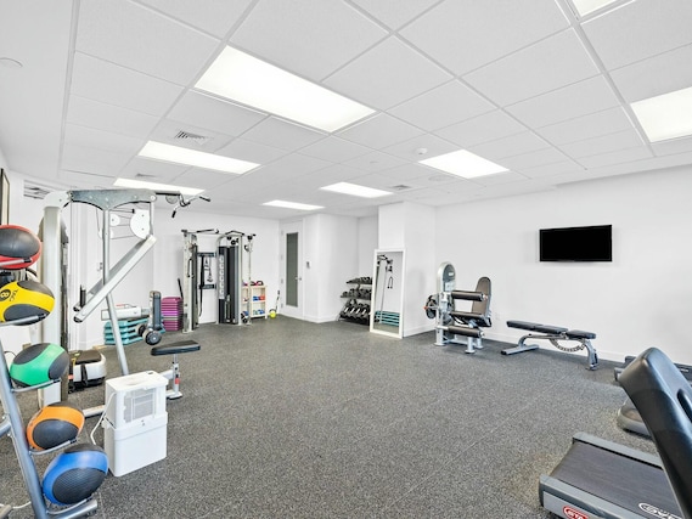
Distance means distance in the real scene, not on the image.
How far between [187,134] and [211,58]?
128 centimetres

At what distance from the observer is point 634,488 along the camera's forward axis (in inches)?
74.6

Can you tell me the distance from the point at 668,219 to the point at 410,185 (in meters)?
3.34

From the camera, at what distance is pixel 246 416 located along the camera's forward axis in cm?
302

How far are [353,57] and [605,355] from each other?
5368 millimetres

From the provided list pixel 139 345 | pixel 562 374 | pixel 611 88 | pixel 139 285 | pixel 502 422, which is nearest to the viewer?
pixel 611 88

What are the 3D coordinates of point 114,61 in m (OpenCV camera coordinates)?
(-1.39, -1.19, 2.02)

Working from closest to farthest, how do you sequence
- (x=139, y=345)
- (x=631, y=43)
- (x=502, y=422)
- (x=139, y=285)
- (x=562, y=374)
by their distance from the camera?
1. (x=631, y=43)
2. (x=502, y=422)
3. (x=562, y=374)
4. (x=139, y=345)
5. (x=139, y=285)

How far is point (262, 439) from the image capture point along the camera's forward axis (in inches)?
104

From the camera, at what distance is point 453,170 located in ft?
15.0

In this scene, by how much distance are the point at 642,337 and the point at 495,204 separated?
2.88 metres

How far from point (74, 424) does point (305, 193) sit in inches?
180

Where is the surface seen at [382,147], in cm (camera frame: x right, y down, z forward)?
(38, -116, 354)

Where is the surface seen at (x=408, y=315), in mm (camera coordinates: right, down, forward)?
(1215, 1099, 6684)

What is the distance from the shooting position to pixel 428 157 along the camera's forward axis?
12.7 feet

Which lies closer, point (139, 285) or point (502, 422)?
point (502, 422)

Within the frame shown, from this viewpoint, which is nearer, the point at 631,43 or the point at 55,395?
the point at 631,43

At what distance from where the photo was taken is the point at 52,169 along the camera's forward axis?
408 centimetres

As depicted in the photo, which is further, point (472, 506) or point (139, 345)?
point (139, 345)

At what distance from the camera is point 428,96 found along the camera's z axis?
98.2 inches

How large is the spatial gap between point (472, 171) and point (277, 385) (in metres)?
3.66

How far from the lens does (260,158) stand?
3.86m

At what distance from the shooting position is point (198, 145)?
3381 millimetres
